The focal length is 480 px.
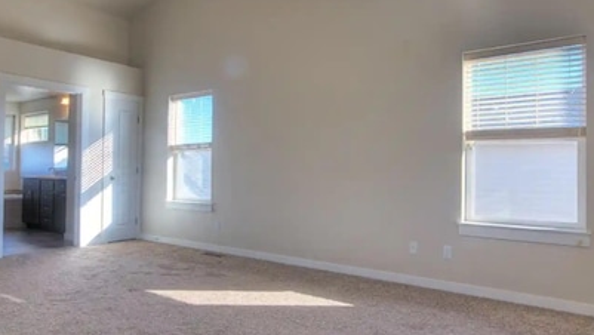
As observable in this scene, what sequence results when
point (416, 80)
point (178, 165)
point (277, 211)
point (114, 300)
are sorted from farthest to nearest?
point (178, 165), point (277, 211), point (416, 80), point (114, 300)

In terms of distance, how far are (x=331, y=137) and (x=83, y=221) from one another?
3447 millimetres

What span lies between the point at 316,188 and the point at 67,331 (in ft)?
9.21

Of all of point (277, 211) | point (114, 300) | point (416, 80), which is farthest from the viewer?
point (277, 211)

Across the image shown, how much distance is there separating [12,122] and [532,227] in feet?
28.8

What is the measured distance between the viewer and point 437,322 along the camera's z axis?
11.4 feet

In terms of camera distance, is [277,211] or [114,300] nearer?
[114,300]

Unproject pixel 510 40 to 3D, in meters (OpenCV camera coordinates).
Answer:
(1.74, -1.04, 4.04)

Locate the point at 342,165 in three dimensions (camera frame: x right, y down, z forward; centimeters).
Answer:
(46, -3, 493)

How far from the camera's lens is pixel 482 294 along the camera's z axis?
4172 mm

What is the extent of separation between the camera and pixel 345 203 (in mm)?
4922

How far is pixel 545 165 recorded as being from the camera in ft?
12.9

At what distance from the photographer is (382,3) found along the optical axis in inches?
183

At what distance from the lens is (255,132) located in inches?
220

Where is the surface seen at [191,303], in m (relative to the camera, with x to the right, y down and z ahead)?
(-0.83, 1.06, 3.75)

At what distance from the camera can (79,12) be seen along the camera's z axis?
6.26 meters

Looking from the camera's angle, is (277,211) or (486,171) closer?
(486,171)

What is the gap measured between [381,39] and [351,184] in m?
1.45

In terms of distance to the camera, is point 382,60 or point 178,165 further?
point 178,165

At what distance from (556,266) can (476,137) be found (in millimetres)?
1181

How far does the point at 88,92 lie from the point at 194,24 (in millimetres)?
1655

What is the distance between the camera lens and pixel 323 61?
5052mm

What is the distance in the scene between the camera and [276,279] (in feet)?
15.1
